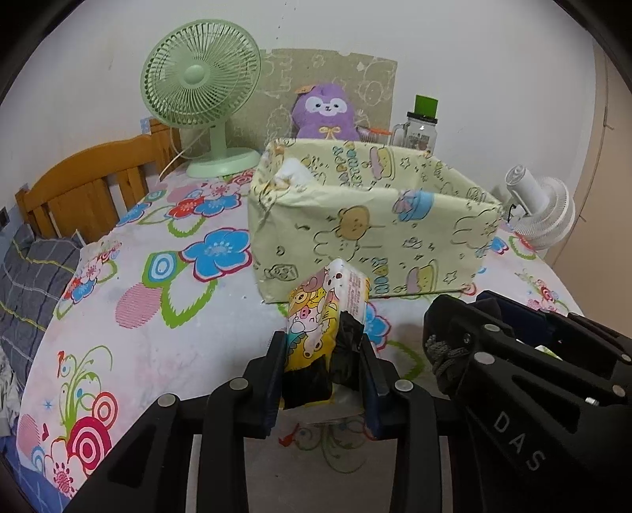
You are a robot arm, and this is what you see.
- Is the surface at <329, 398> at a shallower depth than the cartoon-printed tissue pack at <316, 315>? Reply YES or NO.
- YES
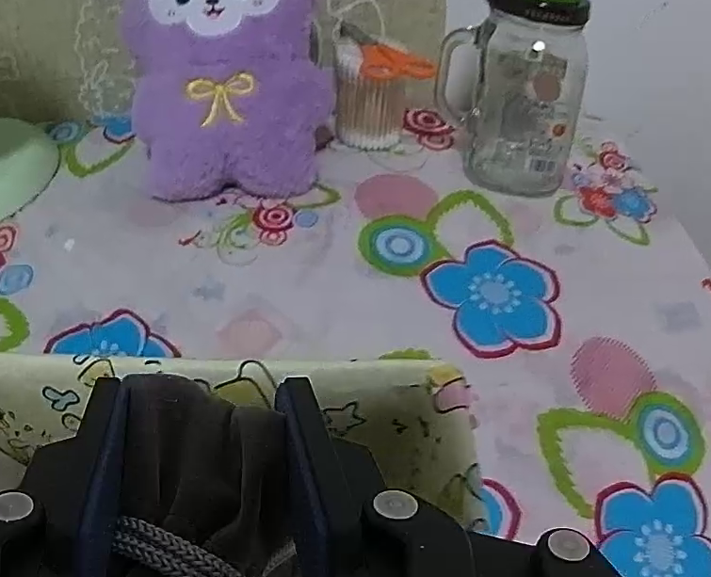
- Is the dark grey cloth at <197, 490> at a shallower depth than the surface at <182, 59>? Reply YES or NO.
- YES
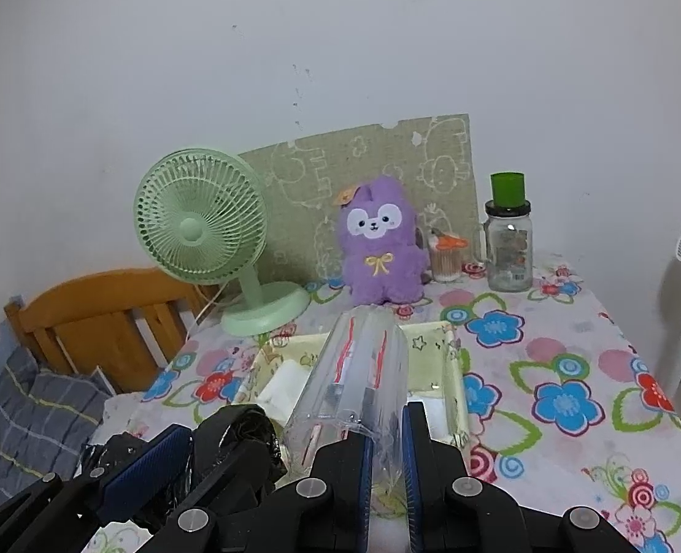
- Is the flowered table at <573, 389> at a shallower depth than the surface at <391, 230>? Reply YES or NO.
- YES
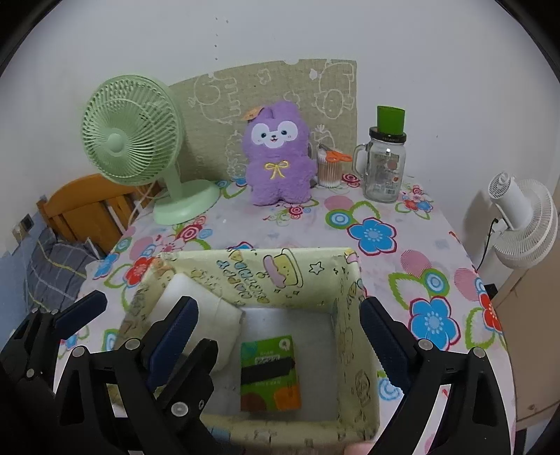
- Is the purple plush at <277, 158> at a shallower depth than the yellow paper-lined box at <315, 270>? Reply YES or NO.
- NO
